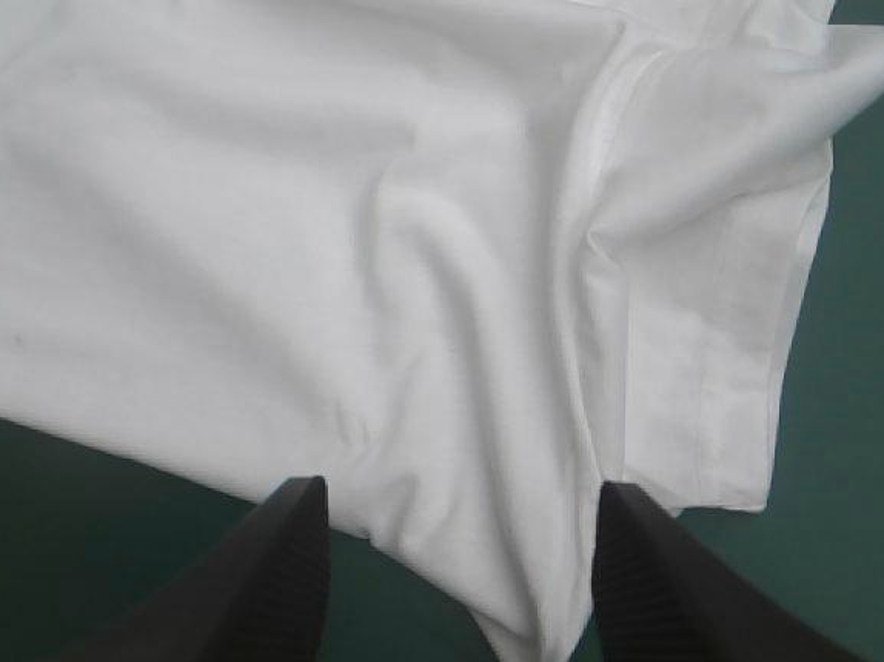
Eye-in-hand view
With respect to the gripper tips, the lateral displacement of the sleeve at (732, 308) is 9.9 cm to the right.
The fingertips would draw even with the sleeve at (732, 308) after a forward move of 15.8 cm.
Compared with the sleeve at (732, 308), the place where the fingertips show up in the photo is lower.
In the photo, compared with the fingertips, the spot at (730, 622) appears lower.
